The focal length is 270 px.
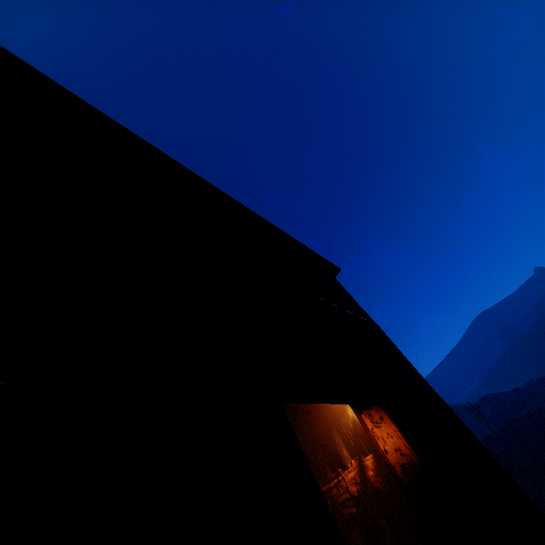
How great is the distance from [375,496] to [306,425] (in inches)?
75.1

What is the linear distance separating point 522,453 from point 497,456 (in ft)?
5.14

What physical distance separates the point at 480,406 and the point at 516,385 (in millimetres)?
33825

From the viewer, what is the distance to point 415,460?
245 cm

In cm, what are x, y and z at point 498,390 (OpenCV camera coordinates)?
(5445, 2840, 6562)

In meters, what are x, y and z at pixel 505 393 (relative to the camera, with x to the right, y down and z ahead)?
(31.54, 16.43, 36.91)

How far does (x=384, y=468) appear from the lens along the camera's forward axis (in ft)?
17.2

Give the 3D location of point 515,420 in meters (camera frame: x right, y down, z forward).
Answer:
(22.44, 13.64, 25.16)

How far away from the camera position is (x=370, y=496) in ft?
17.3

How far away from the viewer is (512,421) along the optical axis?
82.6 feet

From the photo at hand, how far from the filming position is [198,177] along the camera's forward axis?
476 cm

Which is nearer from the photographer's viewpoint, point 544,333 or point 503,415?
point 503,415

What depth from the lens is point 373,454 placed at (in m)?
5.47

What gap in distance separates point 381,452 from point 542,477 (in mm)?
24376

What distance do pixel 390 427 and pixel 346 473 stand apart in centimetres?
405

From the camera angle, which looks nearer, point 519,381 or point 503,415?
point 503,415

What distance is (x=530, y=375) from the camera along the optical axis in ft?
194

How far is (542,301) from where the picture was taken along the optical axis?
249 feet

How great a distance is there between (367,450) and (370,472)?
35 centimetres

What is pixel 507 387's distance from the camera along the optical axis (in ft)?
208
